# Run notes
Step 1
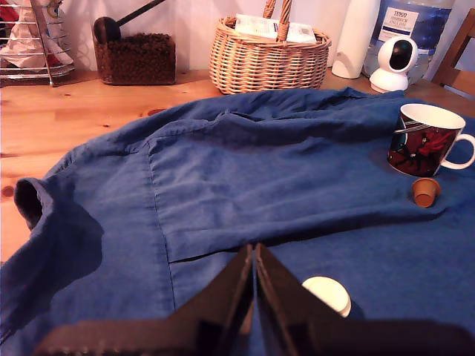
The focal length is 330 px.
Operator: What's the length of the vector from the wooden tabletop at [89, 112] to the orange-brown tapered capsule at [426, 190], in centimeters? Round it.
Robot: They're about 48 cm apart.
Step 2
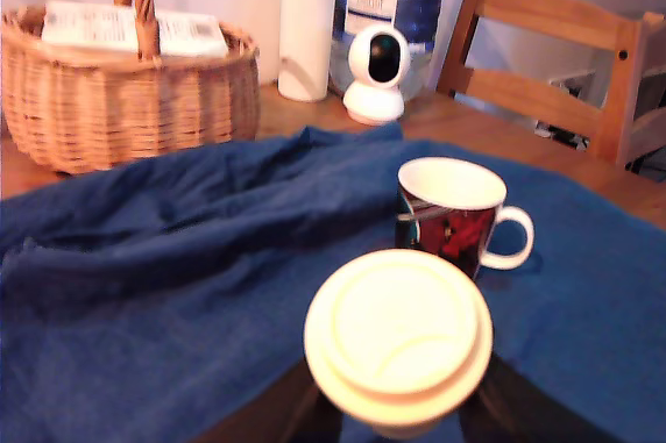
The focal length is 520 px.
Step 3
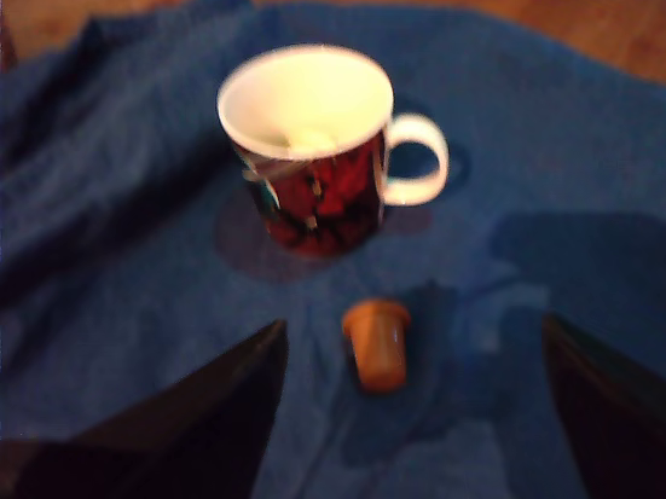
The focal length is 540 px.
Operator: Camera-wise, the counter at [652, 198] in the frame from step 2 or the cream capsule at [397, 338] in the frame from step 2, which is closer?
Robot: It looks like the cream capsule is nearer.
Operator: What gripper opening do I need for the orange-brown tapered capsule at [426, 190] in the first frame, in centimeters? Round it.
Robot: Best guess: 3 cm.
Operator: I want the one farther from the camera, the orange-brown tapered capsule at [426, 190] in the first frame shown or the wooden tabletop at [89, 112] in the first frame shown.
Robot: I'd go with the wooden tabletop.
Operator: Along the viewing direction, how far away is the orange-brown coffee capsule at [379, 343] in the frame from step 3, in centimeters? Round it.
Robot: It's roughly 23 cm from the lens.
